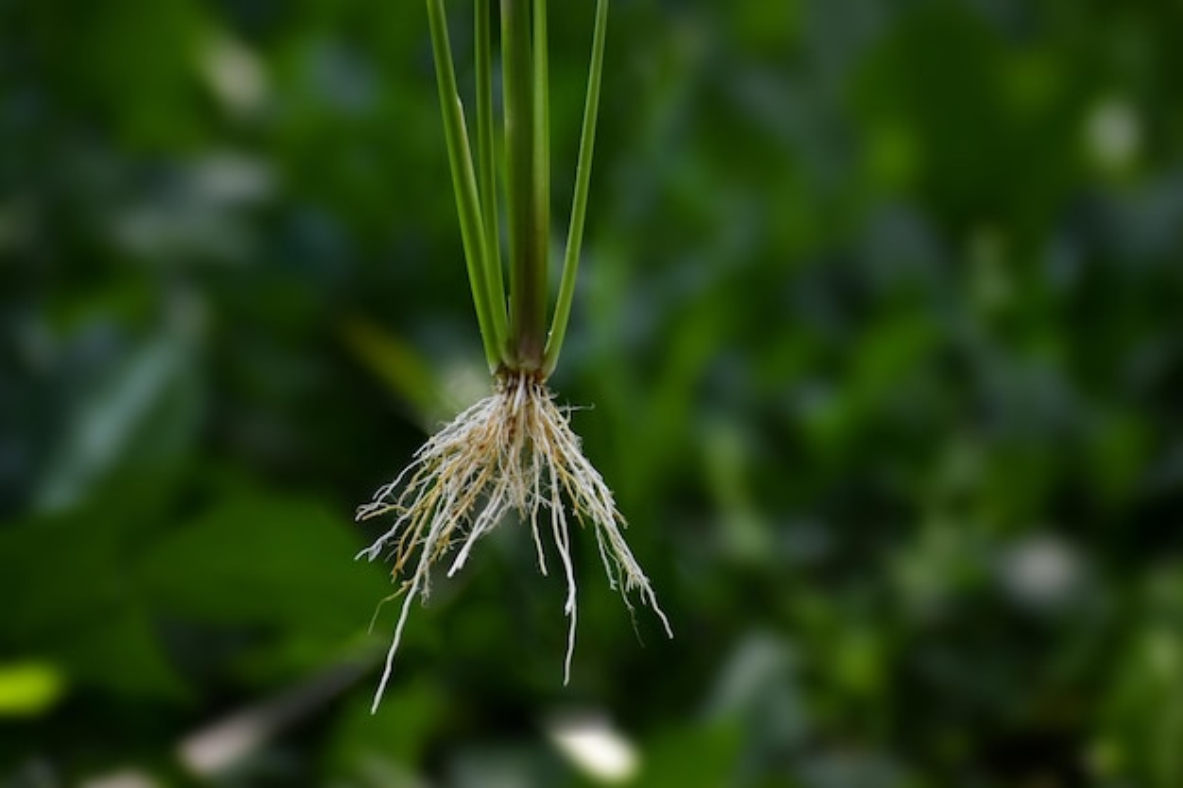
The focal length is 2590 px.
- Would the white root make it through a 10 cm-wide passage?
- Yes.
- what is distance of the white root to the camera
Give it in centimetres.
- 57.9 cm.
